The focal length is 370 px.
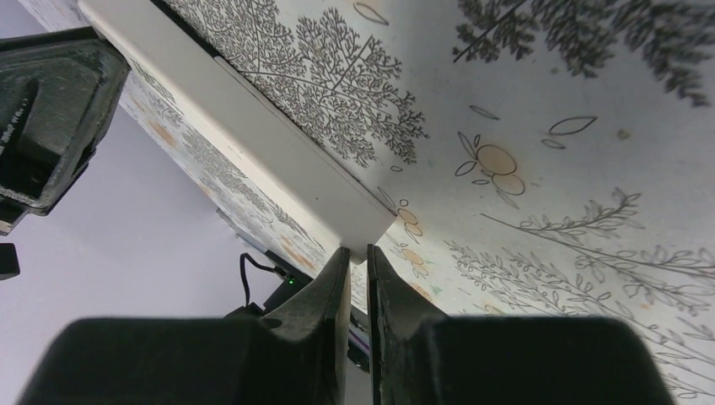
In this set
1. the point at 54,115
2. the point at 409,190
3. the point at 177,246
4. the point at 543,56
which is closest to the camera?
the point at 543,56

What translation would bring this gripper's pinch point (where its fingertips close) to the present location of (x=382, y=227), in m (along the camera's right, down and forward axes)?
(0.010, -0.010, 0.001)

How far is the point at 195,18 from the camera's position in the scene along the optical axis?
0.462 feet

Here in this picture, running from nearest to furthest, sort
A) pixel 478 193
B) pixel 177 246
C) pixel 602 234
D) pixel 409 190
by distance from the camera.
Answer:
pixel 602 234
pixel 478 193
pixel 409 190
pixel 177 246

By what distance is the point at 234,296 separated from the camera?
32.42 inches

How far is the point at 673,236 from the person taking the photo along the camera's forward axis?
0.233 feet

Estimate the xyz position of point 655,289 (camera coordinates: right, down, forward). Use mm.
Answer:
(69, 20, 85)

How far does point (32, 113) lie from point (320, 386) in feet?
0.59

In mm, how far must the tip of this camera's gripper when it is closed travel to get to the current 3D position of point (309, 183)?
34

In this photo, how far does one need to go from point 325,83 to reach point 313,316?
7.2 centimetres

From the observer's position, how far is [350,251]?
13.2 cm

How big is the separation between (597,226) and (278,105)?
120 millimetres

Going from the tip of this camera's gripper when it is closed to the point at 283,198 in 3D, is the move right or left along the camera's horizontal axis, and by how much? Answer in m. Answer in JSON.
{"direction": "left", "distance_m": 0.032}

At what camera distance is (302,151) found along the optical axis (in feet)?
0.50

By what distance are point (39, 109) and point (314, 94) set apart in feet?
0.42

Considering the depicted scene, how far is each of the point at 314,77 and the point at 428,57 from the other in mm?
48

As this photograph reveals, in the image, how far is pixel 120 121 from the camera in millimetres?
602

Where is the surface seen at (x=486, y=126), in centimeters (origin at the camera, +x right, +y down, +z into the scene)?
(2.9, -1.8, 8.2)

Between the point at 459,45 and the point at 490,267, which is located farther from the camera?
the point at 490,267

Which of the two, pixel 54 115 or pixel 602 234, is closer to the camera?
pixel 602 234

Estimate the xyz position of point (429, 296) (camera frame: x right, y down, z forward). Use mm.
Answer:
(39, 51, 206)

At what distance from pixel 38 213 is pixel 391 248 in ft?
0.56

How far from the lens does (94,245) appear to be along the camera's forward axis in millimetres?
619

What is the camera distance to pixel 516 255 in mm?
114

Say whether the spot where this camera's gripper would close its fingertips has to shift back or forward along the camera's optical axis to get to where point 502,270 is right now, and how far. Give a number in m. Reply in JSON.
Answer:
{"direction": "back", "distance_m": 0.022}

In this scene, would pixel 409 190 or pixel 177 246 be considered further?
pixel 177 246

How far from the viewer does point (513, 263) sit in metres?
0.12
